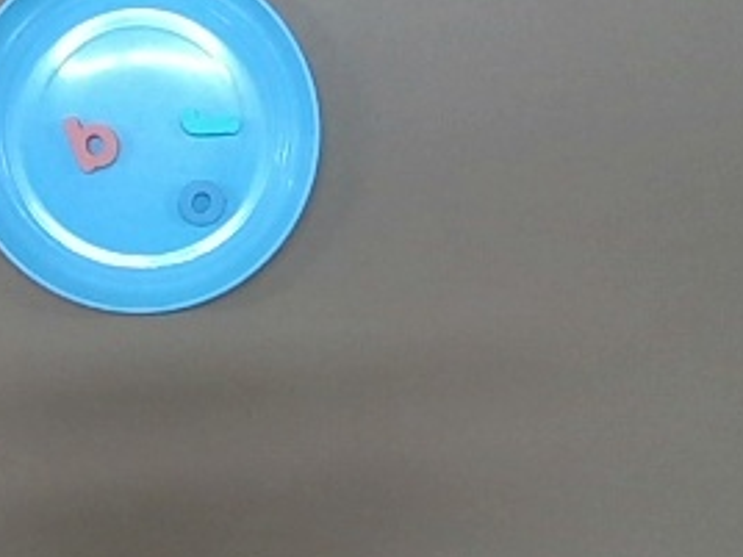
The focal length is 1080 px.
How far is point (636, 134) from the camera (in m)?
0.617
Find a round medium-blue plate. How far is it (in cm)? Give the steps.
Position in the image: (137, 131)
Edge pixels: (7, 0), (268, 261)
Apparent size = √((268 − 7)² + (261 − 0)²) = 369 px
Real size ≈ 19.9 cm
Depth = focal length × real size ÷ apparent size = 1080 × 19.9 ÷ 369 = 58.2 cm
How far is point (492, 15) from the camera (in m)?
0.604
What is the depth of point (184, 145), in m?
0.603
